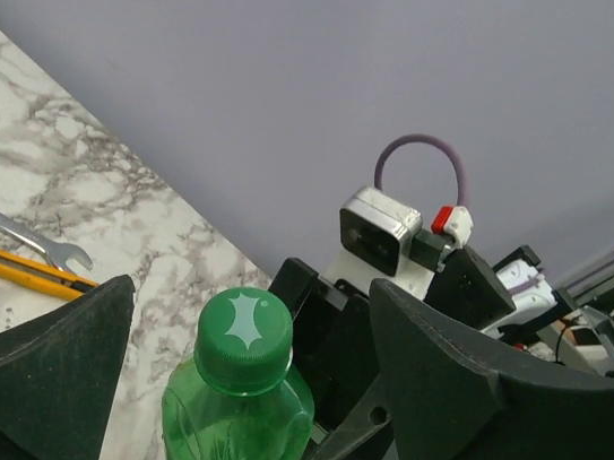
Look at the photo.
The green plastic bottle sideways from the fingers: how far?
Left by 0.004 meters.
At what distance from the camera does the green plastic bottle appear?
Roughly 0.144 meters.
